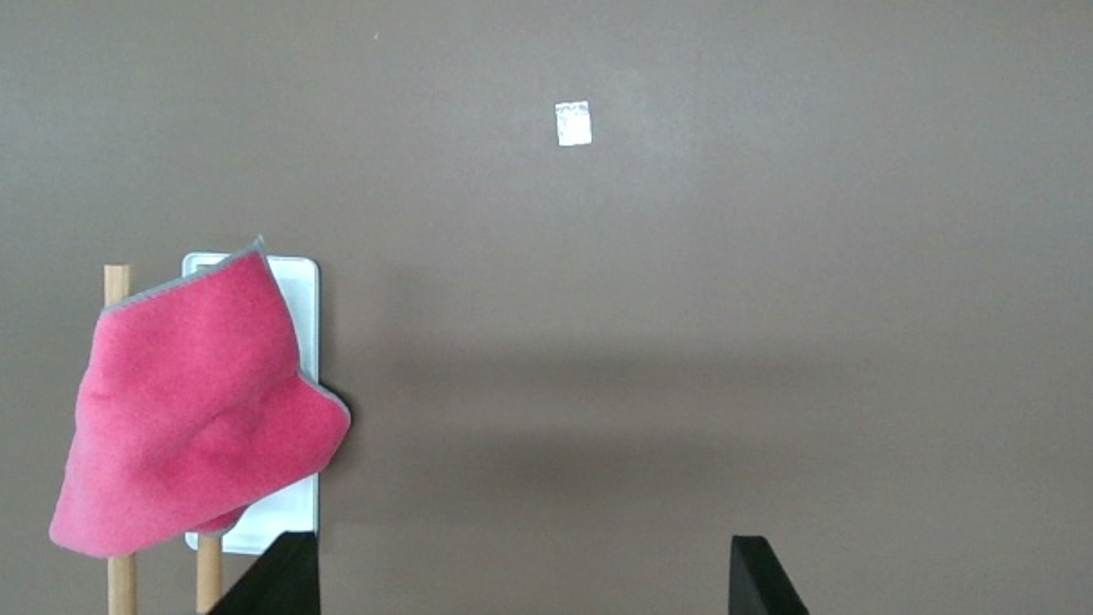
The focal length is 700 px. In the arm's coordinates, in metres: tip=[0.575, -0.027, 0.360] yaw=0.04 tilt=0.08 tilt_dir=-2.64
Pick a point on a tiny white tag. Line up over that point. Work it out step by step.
Tiny white tag: at (570, 123)
Where the gripper would land: (593, 308)
Error right in the image: about -0.014 m
Error up in the image: about 0.137 m
Image right, in the arm's axes = (cos(yaw), sin(yaw)) = (cos(0.04), sin(0.04)) = (0.999, 0.040)
Image up, in the arm's axes = (-sin(yaw), cos(yaw)) = (-0.040, 0.999)
Move = error right * image right + error up * image up = -0.014 * (0.999, 0.040) + 0.137 * (-0.040, 0.999) = (-0.019, 0.136) m
New position = tip + move = (0.575, -0.027) + (-0.019, 0.136) = (0.556, 0.109) m
Distance to move = sqrt((-0.019)^2 + 0.136^2) = 0.137 m
Lined up to begin with (within 0.02 m)? 0.137 >= 0.02, so no
